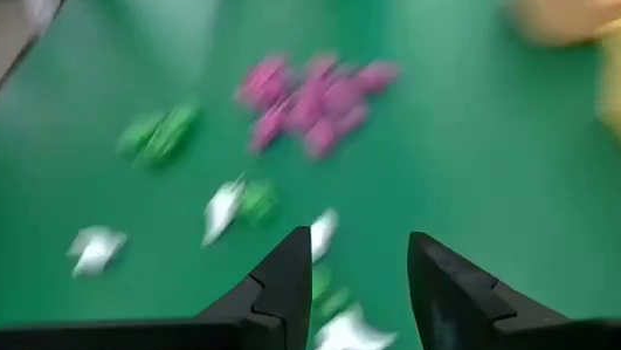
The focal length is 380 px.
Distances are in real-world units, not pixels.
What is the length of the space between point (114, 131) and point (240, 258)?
18.8 cm

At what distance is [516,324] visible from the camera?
56 millimetres

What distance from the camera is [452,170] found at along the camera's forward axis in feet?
0.75

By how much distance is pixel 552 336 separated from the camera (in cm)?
4.6

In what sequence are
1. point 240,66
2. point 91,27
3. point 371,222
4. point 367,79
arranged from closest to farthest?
point 371,222
point 367,79
point 240,66
point 91,27

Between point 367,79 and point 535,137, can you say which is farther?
point 367,79

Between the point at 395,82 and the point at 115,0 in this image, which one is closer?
the point at 395,82

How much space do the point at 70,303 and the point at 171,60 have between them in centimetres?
23.4

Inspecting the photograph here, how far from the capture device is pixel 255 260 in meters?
0.23

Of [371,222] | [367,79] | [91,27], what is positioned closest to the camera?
[371,222]

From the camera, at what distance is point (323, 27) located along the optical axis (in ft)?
1.12

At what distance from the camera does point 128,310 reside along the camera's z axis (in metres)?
0.24

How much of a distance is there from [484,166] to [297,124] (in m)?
0.13

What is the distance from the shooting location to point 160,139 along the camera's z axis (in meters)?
0.30

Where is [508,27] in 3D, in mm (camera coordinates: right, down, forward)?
(150, -111, 282)

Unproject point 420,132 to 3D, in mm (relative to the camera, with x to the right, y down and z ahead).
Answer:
(73, -28, 251)

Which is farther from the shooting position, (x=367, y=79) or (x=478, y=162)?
(x=367, y=79)

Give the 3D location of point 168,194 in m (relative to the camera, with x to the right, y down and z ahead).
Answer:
(-0.103, 0.015, 0.280)

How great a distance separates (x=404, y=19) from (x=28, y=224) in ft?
1.13

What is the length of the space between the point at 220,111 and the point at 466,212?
205mm

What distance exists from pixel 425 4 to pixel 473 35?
5.9 centimetres

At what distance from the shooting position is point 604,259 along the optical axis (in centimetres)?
18.0

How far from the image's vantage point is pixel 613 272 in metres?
0.18
